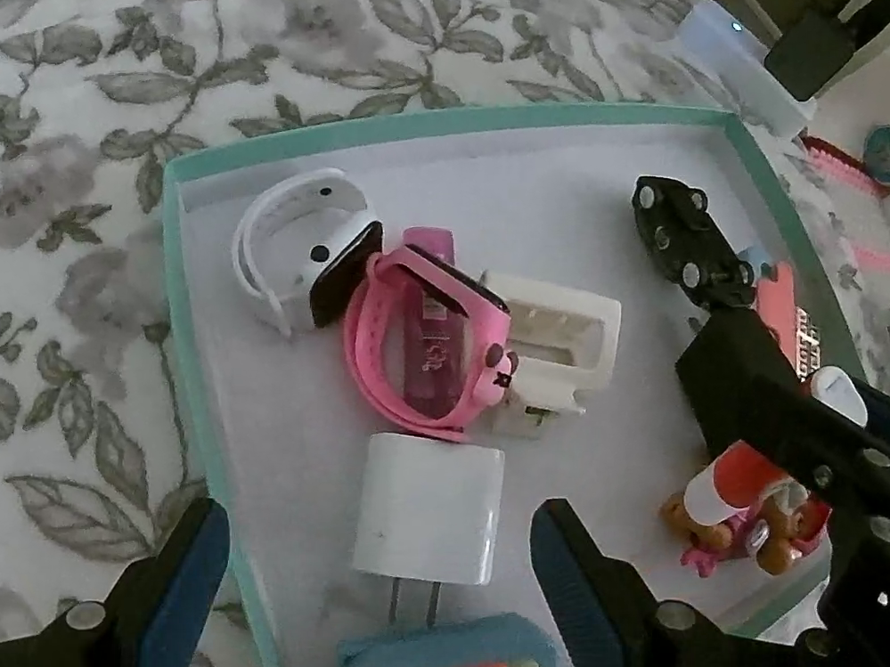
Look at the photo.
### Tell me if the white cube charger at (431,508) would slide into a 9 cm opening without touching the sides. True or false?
True.

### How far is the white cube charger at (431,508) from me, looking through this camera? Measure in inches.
Around 6.0 in.

